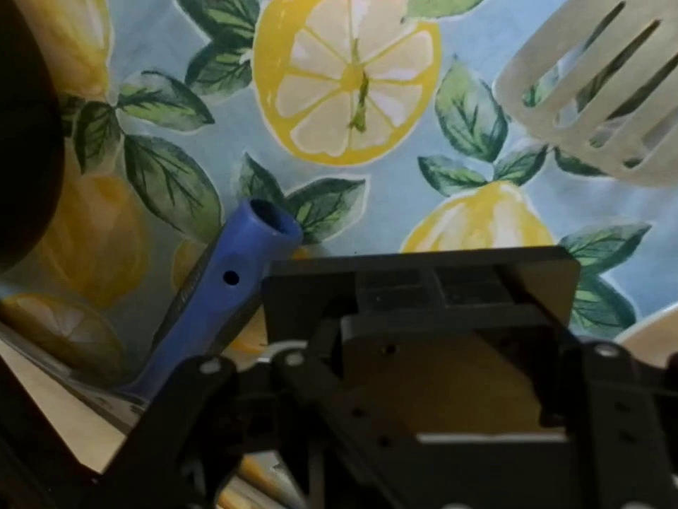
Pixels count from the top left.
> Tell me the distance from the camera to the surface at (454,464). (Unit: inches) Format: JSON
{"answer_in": 3}
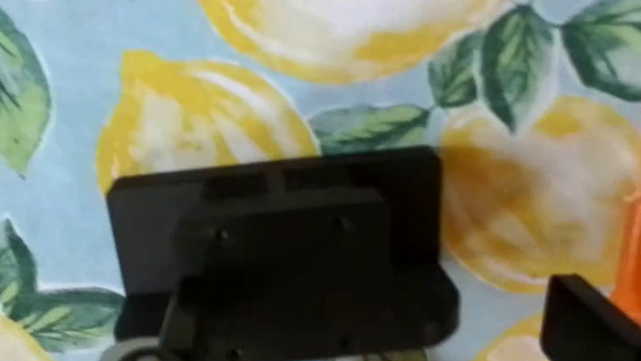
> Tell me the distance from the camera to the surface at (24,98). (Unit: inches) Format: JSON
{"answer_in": 7}
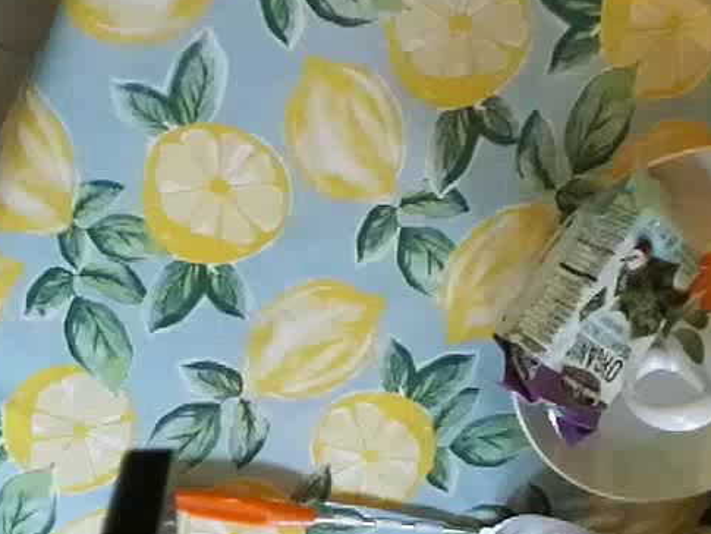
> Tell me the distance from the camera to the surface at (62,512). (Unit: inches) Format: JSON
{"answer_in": 23}
